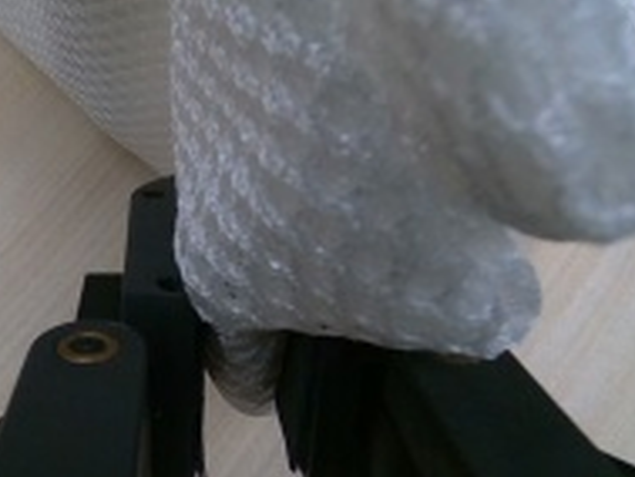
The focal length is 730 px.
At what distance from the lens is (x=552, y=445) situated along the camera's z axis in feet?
0.218

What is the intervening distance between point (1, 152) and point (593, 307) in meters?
0.145

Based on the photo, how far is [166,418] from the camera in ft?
0.272

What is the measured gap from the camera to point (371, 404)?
8.5 centimetres

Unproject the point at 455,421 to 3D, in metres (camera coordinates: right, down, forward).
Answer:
(0.012, 0.016, 0.069)

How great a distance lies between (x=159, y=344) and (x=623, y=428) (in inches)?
5.14

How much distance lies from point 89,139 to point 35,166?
0.015 m

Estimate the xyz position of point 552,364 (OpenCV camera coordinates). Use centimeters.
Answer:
(5.2, 2.9, 17.8)

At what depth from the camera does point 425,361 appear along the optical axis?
7.8 cm

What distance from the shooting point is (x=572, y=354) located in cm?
18.0

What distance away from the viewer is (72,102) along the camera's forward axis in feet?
0.568

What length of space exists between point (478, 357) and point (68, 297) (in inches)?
4.35

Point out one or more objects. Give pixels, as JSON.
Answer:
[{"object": "gathered fabric", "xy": [374, 139]}]

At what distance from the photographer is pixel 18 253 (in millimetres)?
161

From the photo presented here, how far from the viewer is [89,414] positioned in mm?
63
